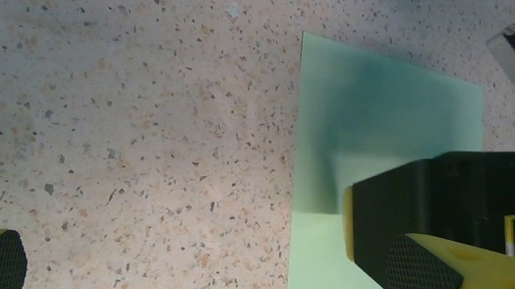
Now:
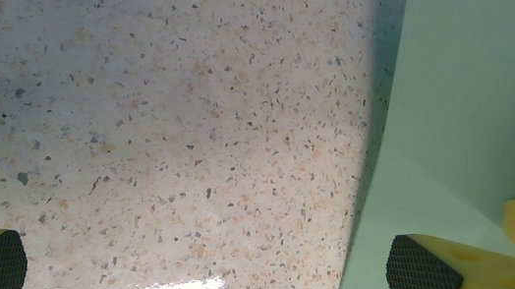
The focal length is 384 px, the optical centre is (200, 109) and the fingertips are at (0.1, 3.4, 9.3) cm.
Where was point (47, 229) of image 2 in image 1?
[69, 235]
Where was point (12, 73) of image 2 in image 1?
[43, 96]
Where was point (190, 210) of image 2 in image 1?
[195, 222]
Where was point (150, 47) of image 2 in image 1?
[161, 75]
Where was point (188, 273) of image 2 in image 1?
[193, 281]
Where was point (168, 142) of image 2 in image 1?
[176, 159]
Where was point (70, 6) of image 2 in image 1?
[93, 40]
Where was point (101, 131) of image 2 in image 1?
[117, 148]
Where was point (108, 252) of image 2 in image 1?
[122, 258]
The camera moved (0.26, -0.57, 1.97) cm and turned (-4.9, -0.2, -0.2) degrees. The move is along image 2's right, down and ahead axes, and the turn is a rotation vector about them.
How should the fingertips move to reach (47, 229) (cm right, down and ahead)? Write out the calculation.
In image 1: (69, 235)
Lens distortion: small
Corrected for the turn = (69, 235) rotated by (4.9, 0.2, 0.2) degrees = (73, 199)
Parallax in y = 199 − 229 = -30 px
Pixels from centre = 199 − 109 = 90 px
Depth = (focal length × move down − pixels from centre × move ahead) ÷ parallax = (384 × (-0.57) − 90 × 1.97) ÷ (-30) = (-218.88 − 177.3) ÷ (-30) = -396.18 ÷ (-30) = 13.2 cm
Right of the camera = (x − centre x) × depth ÷ focal length = (47 − 200) × 13.2 ÷ 384 = -5.3 cm
Down from the camera = (y − centre y) × depth ÷ focal length = (229 − 109) × 13.2 ÷ 384 = 4.1 cm
Offset = (right, down, depth) − fingertips = (-5.3, 4.1, 13.2) − (0.1, 3.4, 9.3) = (-5.4, 0.7, 3.9) cm
If I closed now, would that point be between the fingertips? no
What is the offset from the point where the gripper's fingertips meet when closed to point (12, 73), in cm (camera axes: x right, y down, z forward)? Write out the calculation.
In image 1: (43, 96)
Lens distortion: small
Corrected for the turn = (43, 96) rotated by (4.9, 0.2, 0.2) degrees = (44, 62)
Parallax in x = 44 − 12 = 32 px
Pixels from centre = 44 − 200 = -156 px
Depth = (focal length × move right − pixels from centre × move ahead) ÷ parallax = (384 × 0.26 − (-156) × 1.97) ÷ 32 = (99.84 − (-307.32)) ÷ 32 = 407.16 ÷ 32 = 12.7 cm
Right of the camera = (x − centre x) × depth ÷ focal length = (12 − 200) × 12.7 ÷ 384 = -6.2 cm
Down from the camera = (y − centre y) × depth ÷ focal length = (73 − 109) × 12.7 ÷ 384 = -1.2 cm
Offset = (right, down, depth) − fingertips = (-6.2, -1.2, 12.7) − (0.1, 3.4, 9.3) = (-6.3, -4.6, 3.4) cm
If I closed now, would that point be between the fingertips? no
